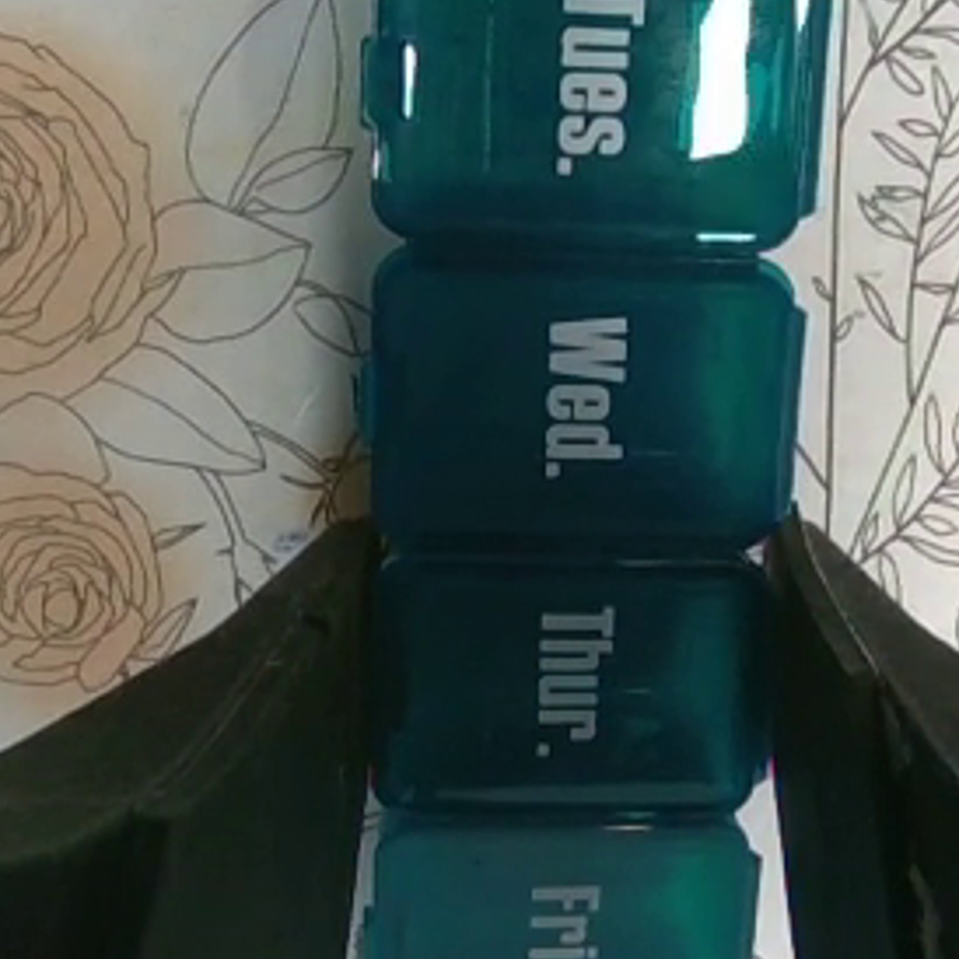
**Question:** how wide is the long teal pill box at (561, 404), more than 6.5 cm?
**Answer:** No.

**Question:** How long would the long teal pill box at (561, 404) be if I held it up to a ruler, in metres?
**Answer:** 0.040

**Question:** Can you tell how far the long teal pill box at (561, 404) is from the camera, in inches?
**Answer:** 5.0

